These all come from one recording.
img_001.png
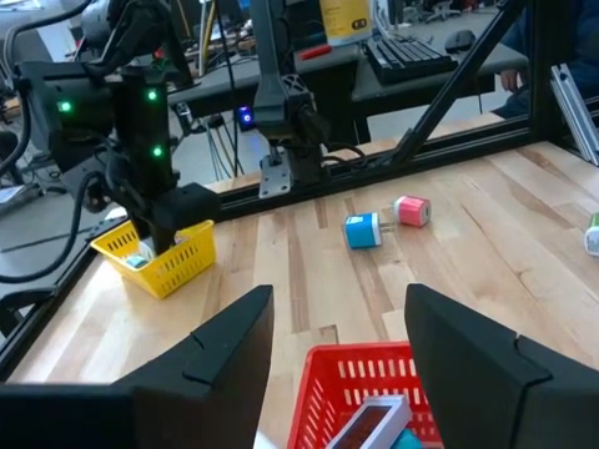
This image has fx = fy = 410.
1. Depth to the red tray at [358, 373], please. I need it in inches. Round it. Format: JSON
{"answer_in": 11}
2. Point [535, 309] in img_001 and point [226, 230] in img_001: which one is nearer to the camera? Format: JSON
{"answer": "point [535, 309] in img_001"}
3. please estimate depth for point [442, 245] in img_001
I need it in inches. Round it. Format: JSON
{"answer_in": 17}
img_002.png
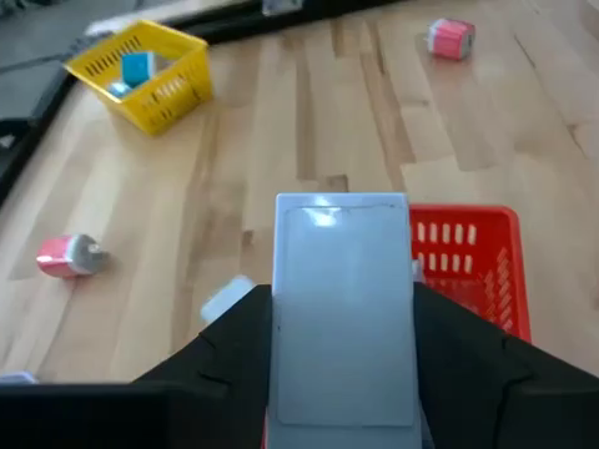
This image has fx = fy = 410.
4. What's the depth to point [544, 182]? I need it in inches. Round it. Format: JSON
{"answer_in": 11}
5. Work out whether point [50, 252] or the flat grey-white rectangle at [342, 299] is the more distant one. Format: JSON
{"answer": "point [50, 252]"}
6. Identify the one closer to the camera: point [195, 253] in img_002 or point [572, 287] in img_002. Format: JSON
{"answer": "point [572, 287] in img_002"}
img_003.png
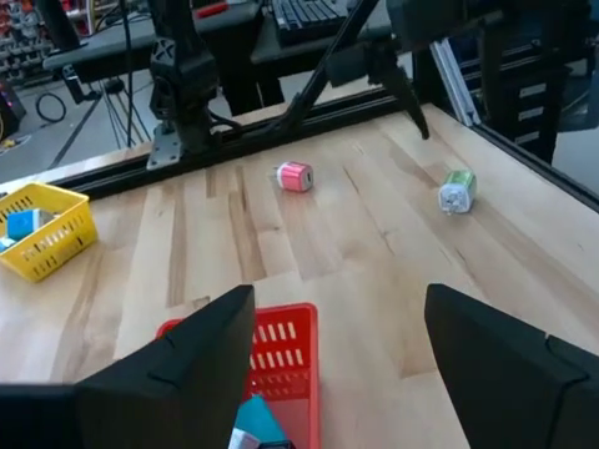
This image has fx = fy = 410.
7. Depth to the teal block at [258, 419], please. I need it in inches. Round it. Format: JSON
{"answer_in": 10}
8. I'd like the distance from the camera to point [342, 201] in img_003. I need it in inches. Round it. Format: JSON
{"answer_in": 18}
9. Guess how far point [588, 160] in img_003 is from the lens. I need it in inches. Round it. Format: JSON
{"answer_in": 68}
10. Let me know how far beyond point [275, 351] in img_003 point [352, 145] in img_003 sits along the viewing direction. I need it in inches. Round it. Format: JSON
{"answer_in": 11}
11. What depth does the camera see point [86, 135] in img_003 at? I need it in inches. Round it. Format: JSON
{"answer_in": 137}
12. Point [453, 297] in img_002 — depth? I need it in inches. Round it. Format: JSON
{"answer_in": 9}
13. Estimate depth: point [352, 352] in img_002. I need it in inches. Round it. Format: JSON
{"answer_in": 3}
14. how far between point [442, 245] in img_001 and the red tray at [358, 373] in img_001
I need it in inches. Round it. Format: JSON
{"answer_in": 8}
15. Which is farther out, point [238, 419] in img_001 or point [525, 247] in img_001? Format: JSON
{"answer": "point [525, 247] in img_001"}
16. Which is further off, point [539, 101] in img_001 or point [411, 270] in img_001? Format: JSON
{"answer": "point [539, 101] in img_001"}
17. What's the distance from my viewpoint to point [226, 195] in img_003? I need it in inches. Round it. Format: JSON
{"answer_in": 21}
